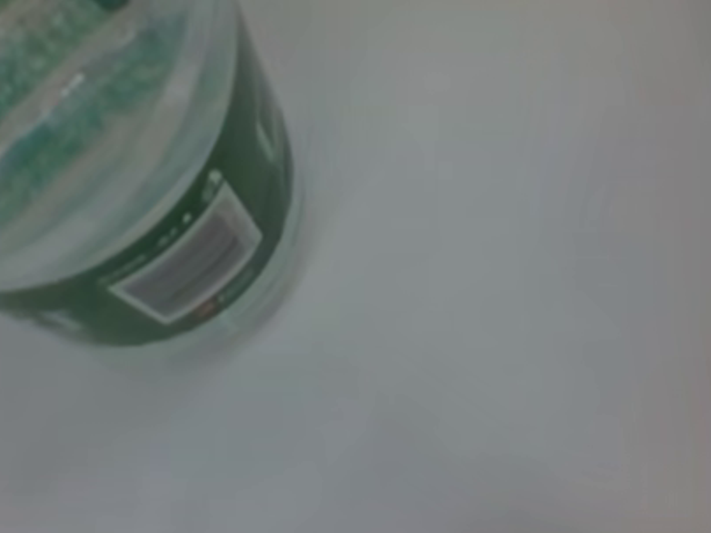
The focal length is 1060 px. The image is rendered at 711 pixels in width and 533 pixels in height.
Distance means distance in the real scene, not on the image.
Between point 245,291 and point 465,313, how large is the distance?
0.152ft

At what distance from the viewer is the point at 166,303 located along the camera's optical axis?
0.502ft

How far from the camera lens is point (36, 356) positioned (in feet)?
0.674

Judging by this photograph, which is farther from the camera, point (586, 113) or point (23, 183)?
point (586, 113)

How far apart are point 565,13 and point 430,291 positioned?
61 millimetres

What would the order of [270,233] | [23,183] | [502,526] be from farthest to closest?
[502,526] → [270,233] → [23,183]

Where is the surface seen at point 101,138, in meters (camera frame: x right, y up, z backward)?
(-0.026, 0.013, -0.109)

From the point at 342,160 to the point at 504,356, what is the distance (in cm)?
4.9

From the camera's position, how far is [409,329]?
0.202 m

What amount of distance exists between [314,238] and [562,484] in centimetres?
6.5

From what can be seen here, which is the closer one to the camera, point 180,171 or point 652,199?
point 180,171

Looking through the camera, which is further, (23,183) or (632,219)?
(632,219)

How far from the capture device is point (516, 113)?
210mm

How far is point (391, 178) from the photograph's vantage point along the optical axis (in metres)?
0.209

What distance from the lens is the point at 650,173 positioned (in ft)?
0.676

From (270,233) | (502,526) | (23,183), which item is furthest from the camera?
(502,526)

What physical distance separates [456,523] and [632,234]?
0.207 ft

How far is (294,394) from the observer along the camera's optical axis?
20.1 centimetres

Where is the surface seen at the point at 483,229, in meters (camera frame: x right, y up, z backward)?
(0.024, 0.007, -0.206)

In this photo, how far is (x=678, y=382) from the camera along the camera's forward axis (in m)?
0.197

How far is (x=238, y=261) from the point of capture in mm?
161

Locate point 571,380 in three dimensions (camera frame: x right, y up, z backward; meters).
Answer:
(0.040, -0.021, -0.198)
